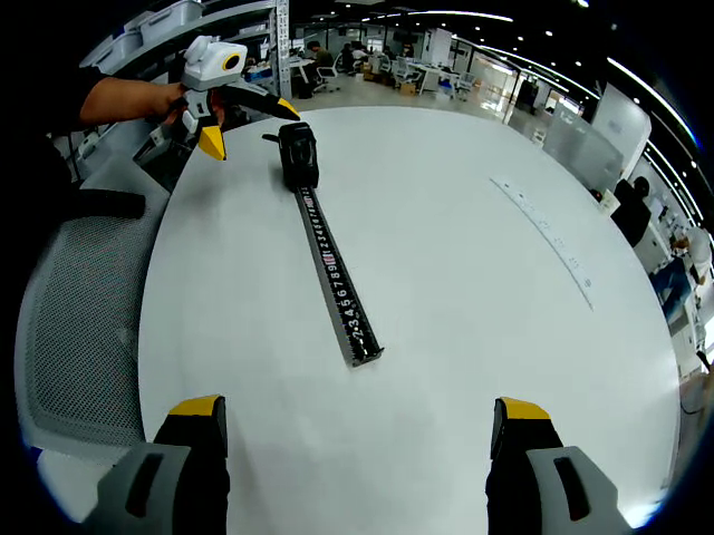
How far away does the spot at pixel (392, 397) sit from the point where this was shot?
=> 0.172 m
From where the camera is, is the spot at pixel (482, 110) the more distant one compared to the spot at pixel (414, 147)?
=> yes
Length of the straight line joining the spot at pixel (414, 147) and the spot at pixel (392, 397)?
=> 0.410 m
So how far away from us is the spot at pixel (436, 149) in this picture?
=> 0.386 m
